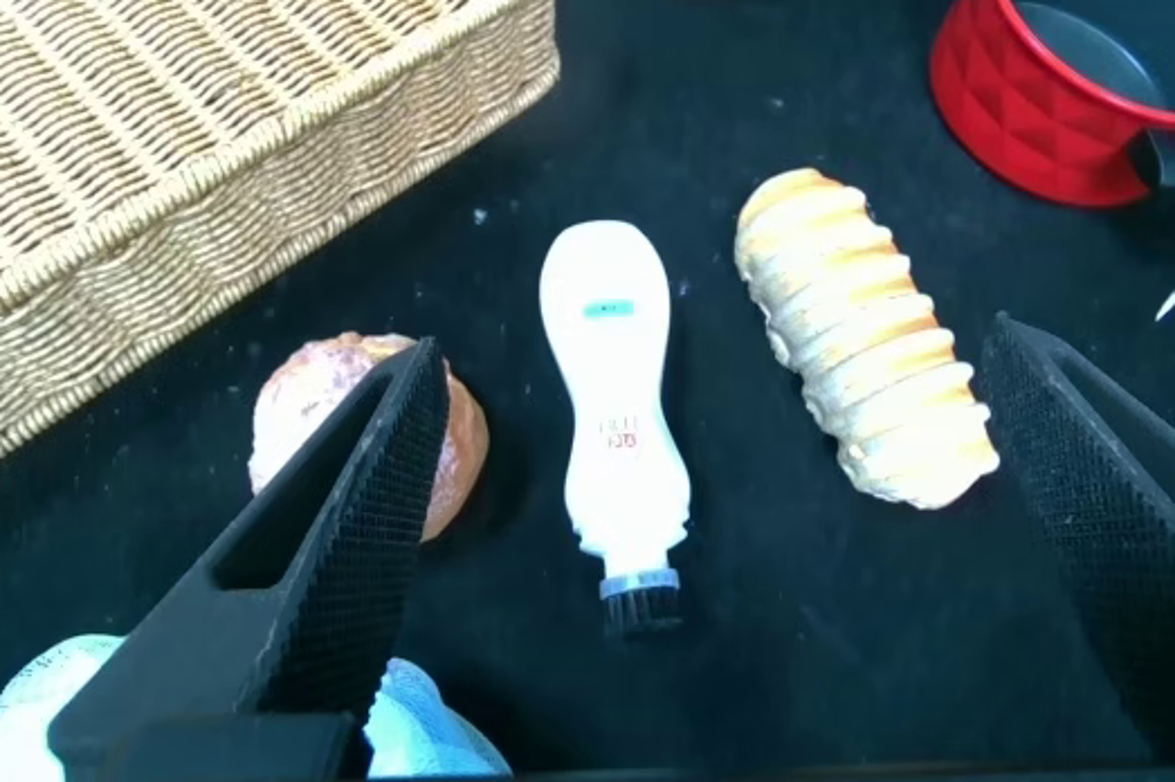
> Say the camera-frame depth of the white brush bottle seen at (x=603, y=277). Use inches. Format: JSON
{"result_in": 10.5}
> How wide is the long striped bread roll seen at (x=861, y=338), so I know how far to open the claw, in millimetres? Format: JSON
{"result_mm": 58}
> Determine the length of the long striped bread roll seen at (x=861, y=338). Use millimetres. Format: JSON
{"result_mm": 145}
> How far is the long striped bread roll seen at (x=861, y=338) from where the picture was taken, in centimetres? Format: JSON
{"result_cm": 27.0}
